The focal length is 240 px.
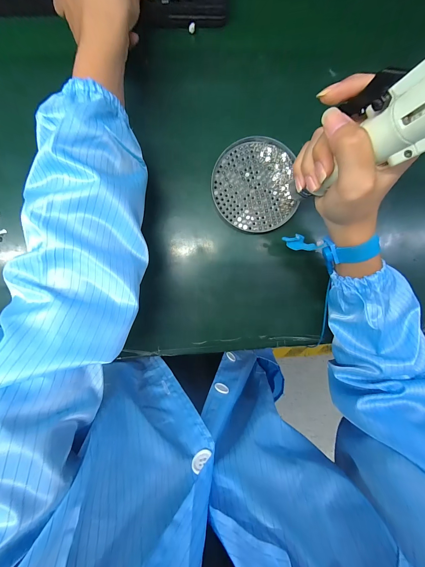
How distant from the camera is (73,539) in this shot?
0.431ft

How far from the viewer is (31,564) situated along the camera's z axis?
4.55 inches

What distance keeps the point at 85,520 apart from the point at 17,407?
0.254 ft

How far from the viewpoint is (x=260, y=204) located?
31.6 cm

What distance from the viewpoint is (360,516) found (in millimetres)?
194

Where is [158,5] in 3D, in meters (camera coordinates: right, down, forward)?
(-0.063, -0.325, 0.285)

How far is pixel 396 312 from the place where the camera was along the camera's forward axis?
0.255 metres

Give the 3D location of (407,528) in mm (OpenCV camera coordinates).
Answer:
(151, 189, 189)

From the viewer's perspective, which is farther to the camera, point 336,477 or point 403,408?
point 403,408

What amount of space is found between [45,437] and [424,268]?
466mm

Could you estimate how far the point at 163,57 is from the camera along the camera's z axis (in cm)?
30.9

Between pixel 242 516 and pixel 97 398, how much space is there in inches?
5.46

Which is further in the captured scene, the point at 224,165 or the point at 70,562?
the point at 224,165

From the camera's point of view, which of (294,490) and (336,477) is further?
(336,477)

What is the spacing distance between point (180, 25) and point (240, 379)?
1.583 ft

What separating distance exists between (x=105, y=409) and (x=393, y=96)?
30.3cm

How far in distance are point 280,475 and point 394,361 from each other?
0.533 ft

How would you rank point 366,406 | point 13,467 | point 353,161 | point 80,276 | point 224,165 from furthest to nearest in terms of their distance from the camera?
1. point 224,165
2. point 366,406
3. point 80,276
4. point 353,161
5. point 13,467

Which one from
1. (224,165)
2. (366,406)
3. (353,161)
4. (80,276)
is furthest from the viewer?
(224,165)

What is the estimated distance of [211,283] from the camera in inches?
13.21

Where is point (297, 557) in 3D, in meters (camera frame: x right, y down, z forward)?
(0.055, 0.178, 0.159)

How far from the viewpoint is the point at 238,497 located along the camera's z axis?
18.6cm

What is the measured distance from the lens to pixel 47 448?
0.136 metres
